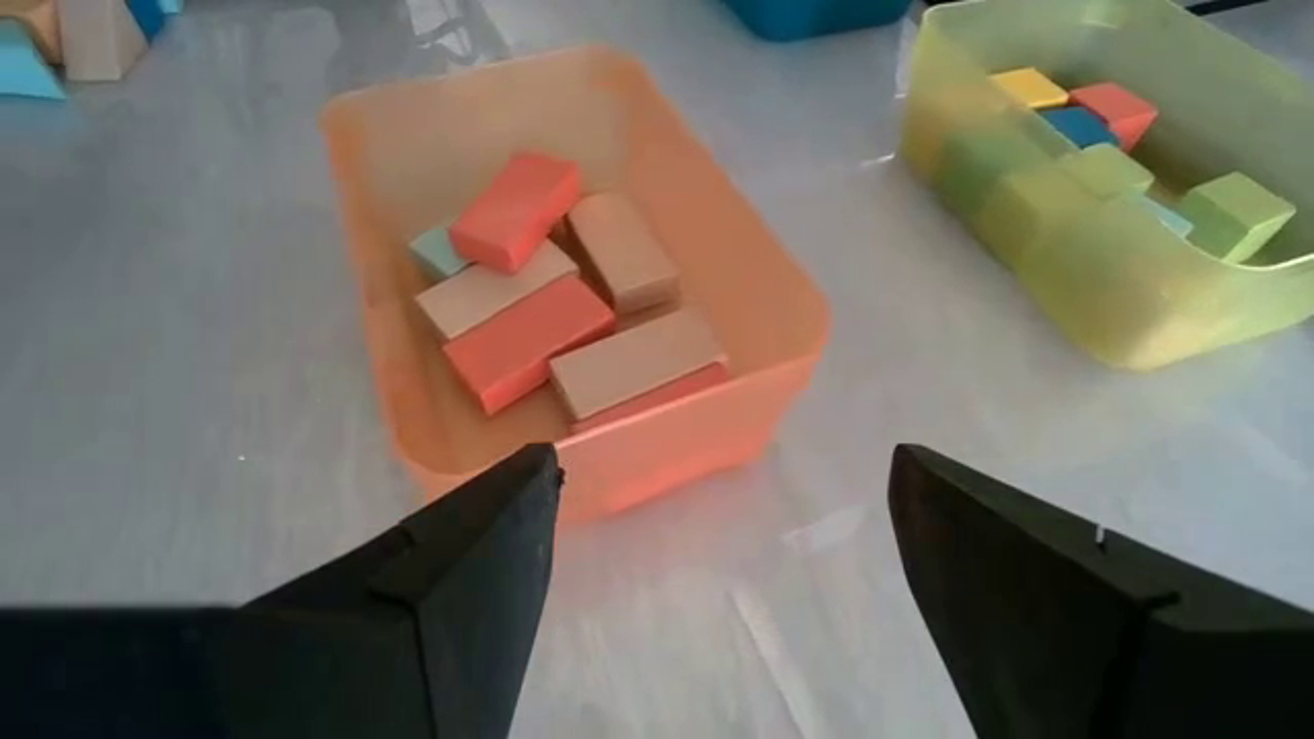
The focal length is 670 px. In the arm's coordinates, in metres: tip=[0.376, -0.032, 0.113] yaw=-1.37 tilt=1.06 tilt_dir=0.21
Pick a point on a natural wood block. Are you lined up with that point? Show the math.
Natural wood block: at (637, 269)
Spot straight below the gripper: (698, 682)
Gap right in the image ≈ -0.020 m
Gap up in the image ≈ 0.150 m
Image right, in the arm's axes = (cos(yaw), sin(yaw)) = (cos(-1.37), sin(-1.37)) = (0.199, -0.980)
Image up, in the arm's axes = (-sin(yaw), cos(yaw)) = (0.980, 0.199)
Move = gap right * image right + gap up * image up = -0.020 * (0.199, -0.980) + 0.150 * (0.980, 0.199) = (0.143, 0.049) m
Target = tip + move = (0.376, -0.032) + (0.143, 0.049) = (0.519, 0.017) m
Length of the move = sqrt(0.143^2 + 0.049^2) = 0.151 m
Lined up (within 0.02 m)? 0.151 >= 0.02, so no
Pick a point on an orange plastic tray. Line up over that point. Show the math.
Orange plastic tray: at (421, 134)
Spot straight below the gripper: (698, 682)
Gap right in the image ≈ -0.109 m
Gap up in the image ≈ 0.194 m
Image right, in the arm's axes = (cos(yaw), sin(yaw)) = (cos(-1.37), sin(-1.37)) = (0.199, -0.980)
Image up, in the arm's axes = (-sin(yaw), cos(yaw)) = (0.980, 0.199)
Move = gap right * image right + gap up * image up = -0.109 * (0.199, -0.980) + 0.194 * (0.980, 0.199) = (0.168, 0.145) m
Target = tip + move = (0.376, -0.032) + (0.168, 0.145) = (0.544, 0.113) m
Length of the move = sqrt(0.168^2 + 0.145^2) = 0.222 m
Already lined up (within 0.02 m)? 0.222 >= 0.02, so no
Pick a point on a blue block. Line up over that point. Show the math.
Blue block: at (1097, 134)
Spot straight below the gripper: (698, 682)
Gap right in the image ≈ 0.197 m
Gap up in the image ≈ 0.234 m
Image right, in the arm's axes = (cos(yaw), sin(yaw)) = (cos(-1.37), sin(-1.37)) = (0.199, -0.980)
Image up, in the arm's axes = (-sin(yaw), cos(yaw)) = (0.980, 0.199)
Move = gap right * image right + gap up * image up = 0.197 * (0.199, -0.980) + 0.234 * (0.980, 0.199) = (0.269, -0.146) m
Target = tip + move = (0.376, -0.032) + (0.269, -0.146) = (0.645, -0.178) m
Length of the move = sqrt(0.269^2 + (-0.146)^2) = 0.306 m
Already lined up (within 0.02 m)? 0.306 >= 0.02, so no
